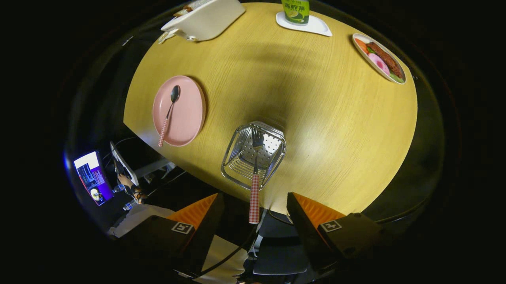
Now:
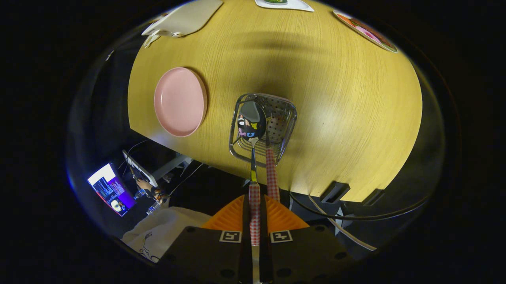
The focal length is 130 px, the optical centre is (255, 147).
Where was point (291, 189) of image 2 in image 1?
[271, 208]
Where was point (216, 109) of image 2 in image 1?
[212, 125]
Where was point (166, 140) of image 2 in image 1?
[156, 144]
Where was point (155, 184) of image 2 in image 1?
[136, 183]
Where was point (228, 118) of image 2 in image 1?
[222, 137]
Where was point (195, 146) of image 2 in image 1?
[184, 158]
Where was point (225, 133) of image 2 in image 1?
[216, 151]
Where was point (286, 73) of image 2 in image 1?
[284, 103]
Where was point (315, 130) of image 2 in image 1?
[300, 159]
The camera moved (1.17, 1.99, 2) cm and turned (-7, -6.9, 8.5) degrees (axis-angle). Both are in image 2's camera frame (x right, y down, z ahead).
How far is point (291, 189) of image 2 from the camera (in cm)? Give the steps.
In image 1: (271, 208)
Lens distortion: too large to triangulate
Estimated depth ~ 31.2 cm
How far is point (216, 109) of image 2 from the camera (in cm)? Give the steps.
In image 1: (212, 125)
Lens distortion: too large to triangulate
Estimated depth ~ 26.5 cm
